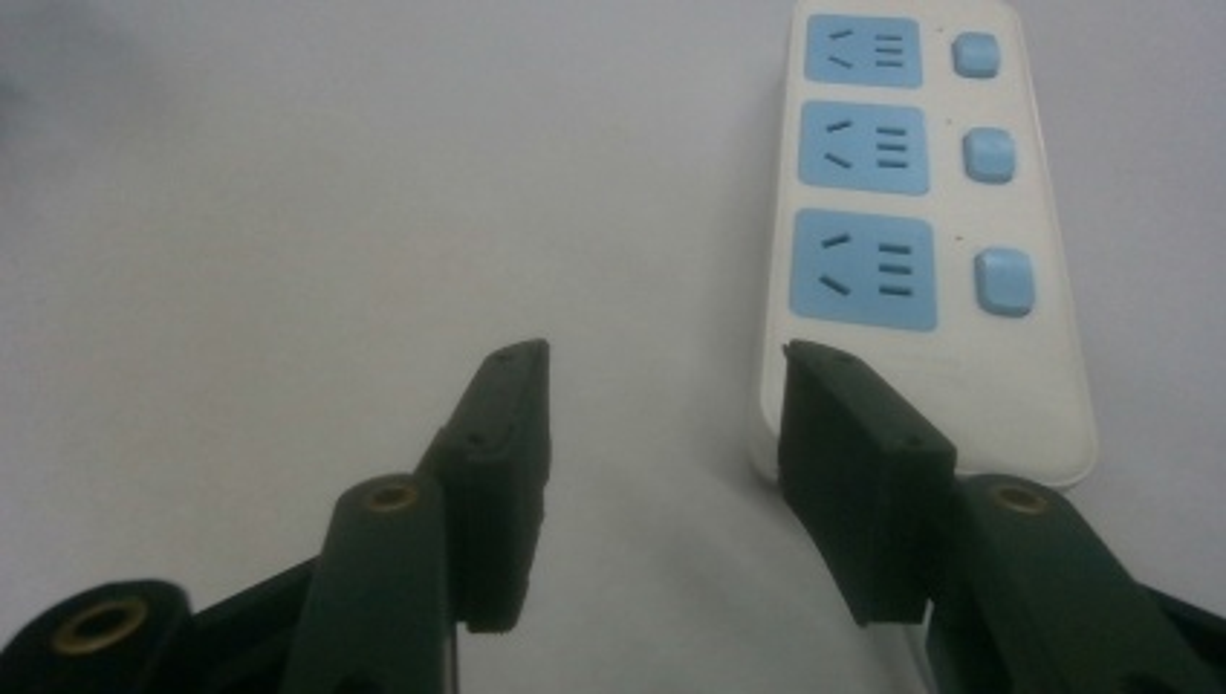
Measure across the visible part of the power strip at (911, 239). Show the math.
Actual size ~ 7.0 cm
Endpoints: (776, 234), (1059, 245)
Size in pixels = sqrt((1059 - 776)**2 + (245 - 234)**2) = 283 px
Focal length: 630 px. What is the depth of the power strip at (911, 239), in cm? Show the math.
Depth = focal length * actual size / size in pixels = 630 * 7.0 / 283 = 15.6 cm
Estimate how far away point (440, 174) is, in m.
0.220
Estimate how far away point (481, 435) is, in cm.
7.6
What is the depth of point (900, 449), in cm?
7.2
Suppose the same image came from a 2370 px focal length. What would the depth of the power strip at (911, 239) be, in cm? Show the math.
Depth = focal length * actual size / size in pixels = 2370 * 7.0 / 283 = 58.6 cm
